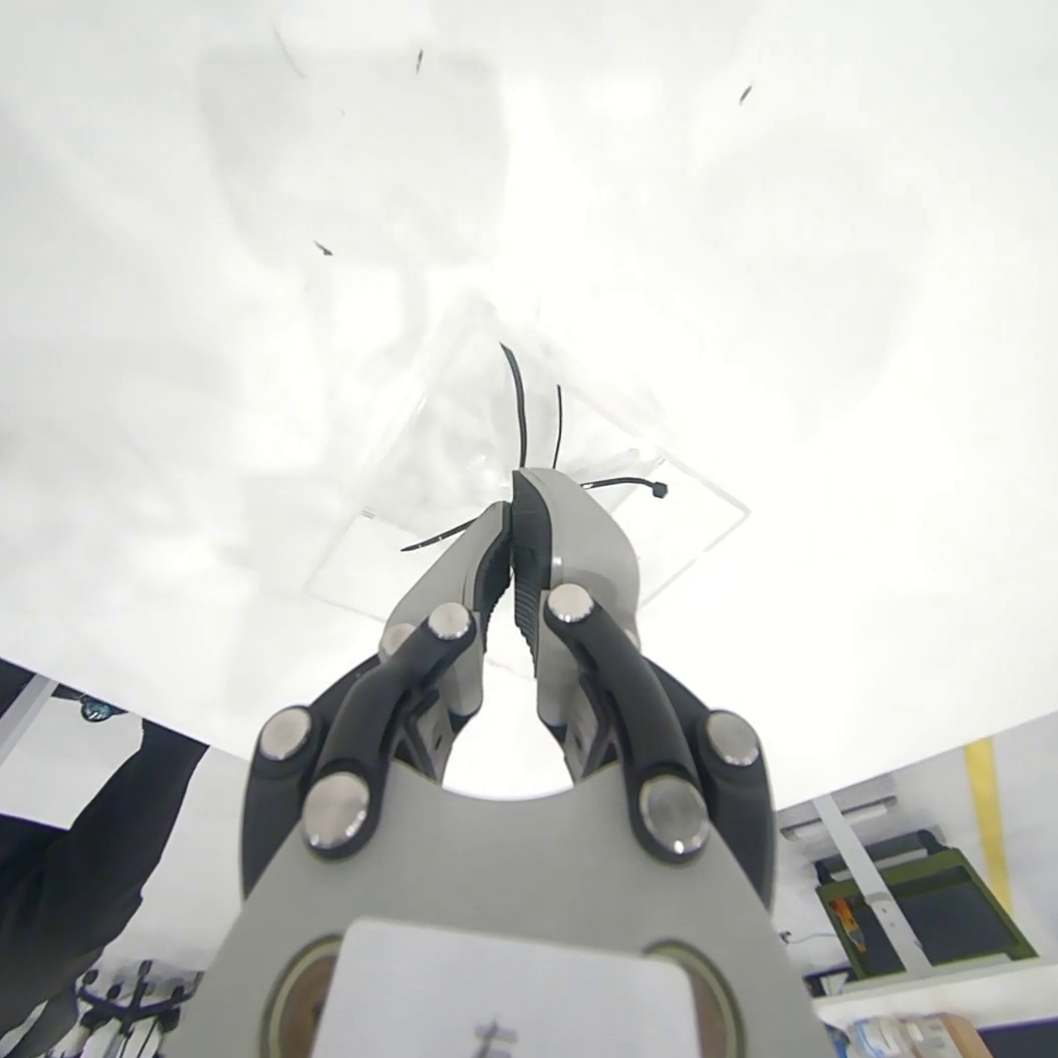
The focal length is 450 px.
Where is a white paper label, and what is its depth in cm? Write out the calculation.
Location: (408, 990)
Endpoints: (332, 988), (690, 988)
Span in the image = 690 − 332 = 358 px
True span ≈ 3.6 cm
Depth = focal length × true span / span in the image = 450 × 3.6 / 358 = 4.5 cm
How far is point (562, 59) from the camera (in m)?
0.102
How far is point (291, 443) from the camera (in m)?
0.151
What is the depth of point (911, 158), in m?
0.116
